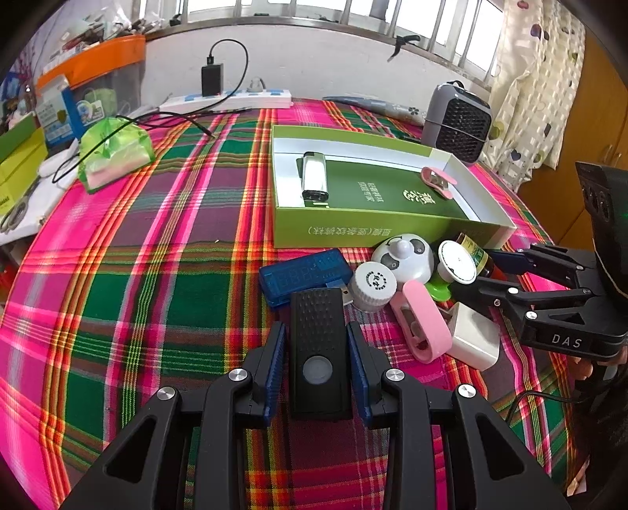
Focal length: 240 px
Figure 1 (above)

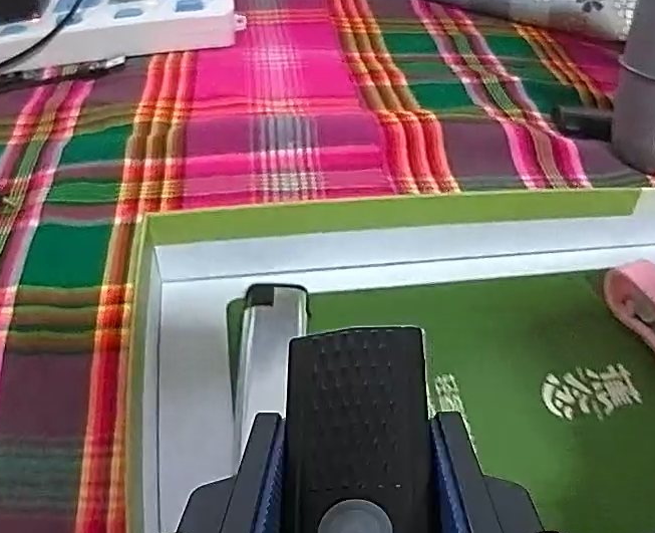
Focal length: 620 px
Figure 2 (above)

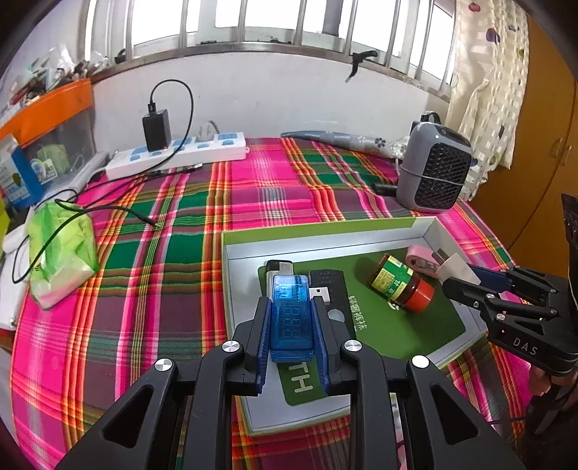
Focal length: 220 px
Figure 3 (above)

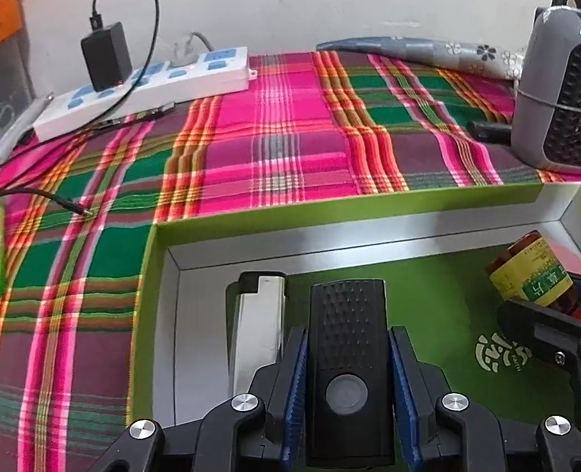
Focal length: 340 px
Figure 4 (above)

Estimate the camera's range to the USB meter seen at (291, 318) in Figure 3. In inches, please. Around 4.4 in
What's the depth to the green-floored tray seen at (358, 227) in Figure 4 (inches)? Around 6.3 in
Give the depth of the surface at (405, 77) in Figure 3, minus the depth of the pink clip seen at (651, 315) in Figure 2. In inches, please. 9.8 in
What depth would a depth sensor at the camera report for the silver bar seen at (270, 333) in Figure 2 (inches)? Around 8.1 in
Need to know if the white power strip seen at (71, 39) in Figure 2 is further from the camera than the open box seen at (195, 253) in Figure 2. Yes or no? Yes
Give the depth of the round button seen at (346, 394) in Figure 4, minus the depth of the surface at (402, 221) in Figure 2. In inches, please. -5.3 in
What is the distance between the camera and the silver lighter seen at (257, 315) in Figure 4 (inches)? Around 5.5 in
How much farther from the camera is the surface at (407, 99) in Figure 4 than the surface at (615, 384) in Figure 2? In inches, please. 3.0 in
